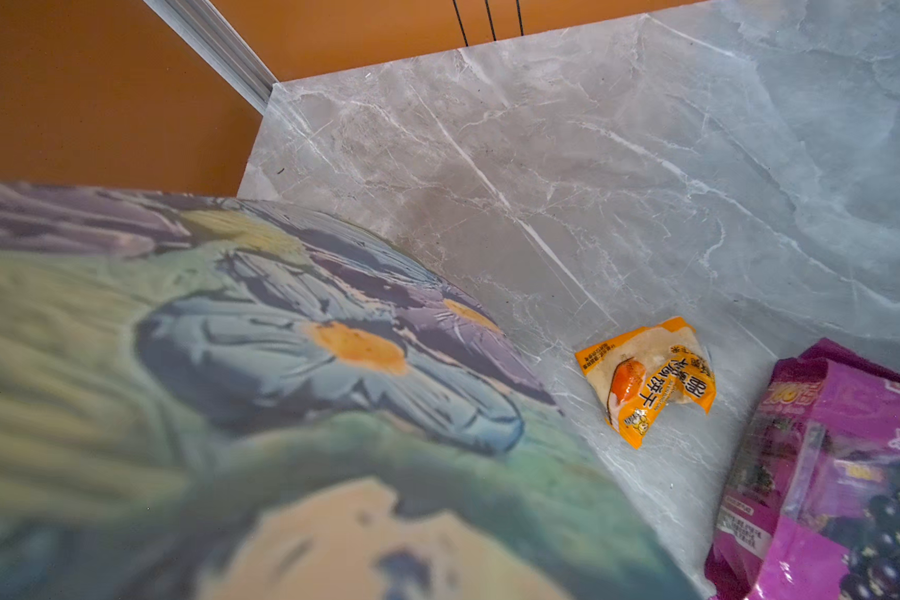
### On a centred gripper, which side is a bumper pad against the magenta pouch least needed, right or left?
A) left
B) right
A

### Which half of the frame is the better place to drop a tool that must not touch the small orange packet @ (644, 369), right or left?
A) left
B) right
A

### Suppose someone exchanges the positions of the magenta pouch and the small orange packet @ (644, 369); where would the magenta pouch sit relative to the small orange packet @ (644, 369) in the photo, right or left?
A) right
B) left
B

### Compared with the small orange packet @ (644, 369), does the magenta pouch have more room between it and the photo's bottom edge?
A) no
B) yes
A

